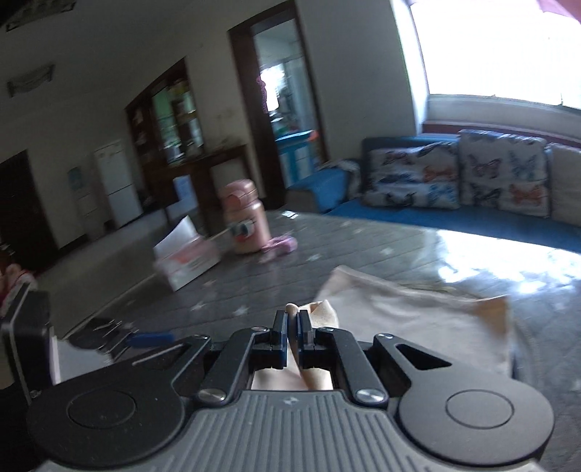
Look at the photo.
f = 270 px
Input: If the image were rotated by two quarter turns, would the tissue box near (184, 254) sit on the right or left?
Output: Right.
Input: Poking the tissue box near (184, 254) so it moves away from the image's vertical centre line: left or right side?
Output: Right.
